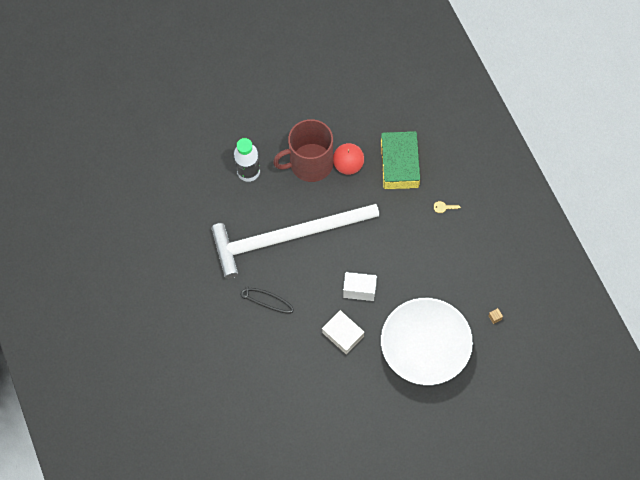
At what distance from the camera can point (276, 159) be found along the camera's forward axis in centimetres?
242.8

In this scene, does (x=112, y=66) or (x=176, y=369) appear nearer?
(x=176, y=369)

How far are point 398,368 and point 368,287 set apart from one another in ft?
0.548

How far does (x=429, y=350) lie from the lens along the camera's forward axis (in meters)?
2.341

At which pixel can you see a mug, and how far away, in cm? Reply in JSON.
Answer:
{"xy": [309, 151], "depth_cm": 251.4}

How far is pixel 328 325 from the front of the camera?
234.1cm

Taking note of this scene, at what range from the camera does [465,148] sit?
2515mm

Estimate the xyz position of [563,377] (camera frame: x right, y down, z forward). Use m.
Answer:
(0.461, 0.261, 2.319)

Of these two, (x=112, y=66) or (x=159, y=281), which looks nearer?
(x=159, y=281)

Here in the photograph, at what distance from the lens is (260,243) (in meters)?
2.415

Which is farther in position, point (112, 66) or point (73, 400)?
point (112, 66)

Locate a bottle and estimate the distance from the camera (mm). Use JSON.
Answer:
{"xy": [246, 160], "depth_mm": 2414}

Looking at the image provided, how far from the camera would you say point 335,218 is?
243.0cm

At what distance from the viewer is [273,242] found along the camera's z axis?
242.0 centimetres

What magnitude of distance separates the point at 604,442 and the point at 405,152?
686 mm

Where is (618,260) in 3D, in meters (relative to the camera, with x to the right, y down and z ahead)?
(0.820, 0.056, 3.363)

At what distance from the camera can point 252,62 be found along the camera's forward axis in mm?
2604

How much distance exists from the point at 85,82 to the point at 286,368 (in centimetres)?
76.7

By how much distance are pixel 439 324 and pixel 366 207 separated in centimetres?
28.0
